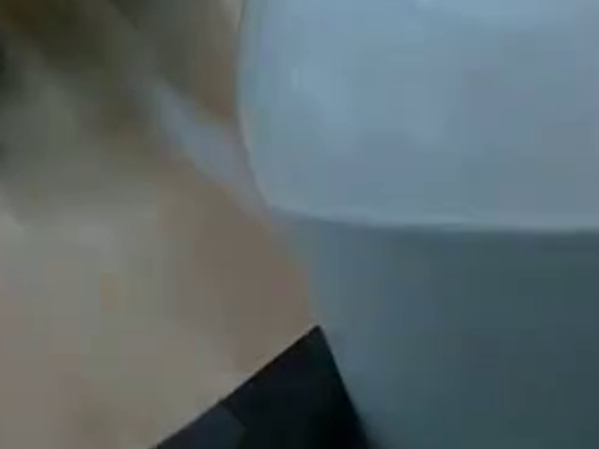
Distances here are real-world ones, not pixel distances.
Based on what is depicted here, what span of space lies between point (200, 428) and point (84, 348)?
27.6cm

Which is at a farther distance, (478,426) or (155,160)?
(155,160)

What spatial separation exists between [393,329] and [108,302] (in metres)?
0.285

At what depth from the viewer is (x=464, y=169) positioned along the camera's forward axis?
2.41 inches

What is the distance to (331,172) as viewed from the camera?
68 mm

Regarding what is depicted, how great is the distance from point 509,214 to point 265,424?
0.030m

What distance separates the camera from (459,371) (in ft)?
0.228

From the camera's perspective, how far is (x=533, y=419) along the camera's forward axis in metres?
0.070

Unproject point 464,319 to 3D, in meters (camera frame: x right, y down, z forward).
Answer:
(0.014, 0.008, 0.066)

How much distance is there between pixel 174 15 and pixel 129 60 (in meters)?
0.035

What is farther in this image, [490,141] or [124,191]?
[124,191]

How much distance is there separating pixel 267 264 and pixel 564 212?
0.819ft

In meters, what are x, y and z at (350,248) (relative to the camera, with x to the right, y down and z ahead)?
(0.005, 0.002, 0.069)

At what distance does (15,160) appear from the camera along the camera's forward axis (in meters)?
0.434

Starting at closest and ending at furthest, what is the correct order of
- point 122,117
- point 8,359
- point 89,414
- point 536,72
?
point 536,72
point 89,414
point 8,359
point 122,117

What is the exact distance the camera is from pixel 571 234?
6.0 centimetres

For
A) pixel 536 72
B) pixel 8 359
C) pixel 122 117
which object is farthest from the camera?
pixel 122 117

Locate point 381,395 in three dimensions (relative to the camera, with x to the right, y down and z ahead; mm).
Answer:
(8, 17, 77)

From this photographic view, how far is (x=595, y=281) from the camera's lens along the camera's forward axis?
0.203 ft

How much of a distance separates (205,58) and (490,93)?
0.352 m

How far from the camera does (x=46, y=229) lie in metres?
0.390

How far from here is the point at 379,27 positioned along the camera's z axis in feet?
0.208

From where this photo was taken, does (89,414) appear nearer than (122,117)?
Yes
